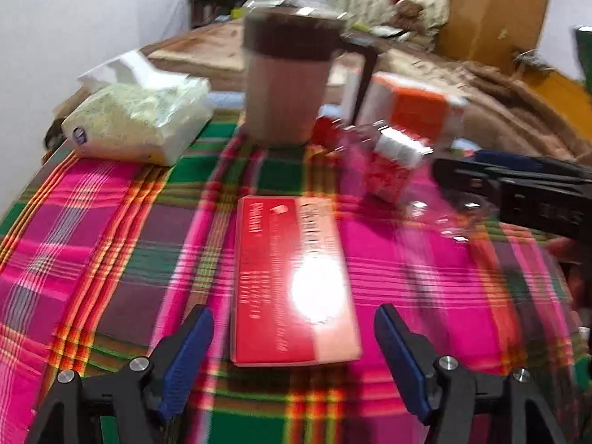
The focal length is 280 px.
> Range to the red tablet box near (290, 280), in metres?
Around 0.138 metres.
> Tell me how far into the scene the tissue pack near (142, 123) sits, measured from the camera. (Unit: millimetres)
Around 181 millimetres.
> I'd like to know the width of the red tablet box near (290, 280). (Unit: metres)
Around 0.058 metres.
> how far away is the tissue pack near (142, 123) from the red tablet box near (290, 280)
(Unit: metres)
Around 0.168 metres.
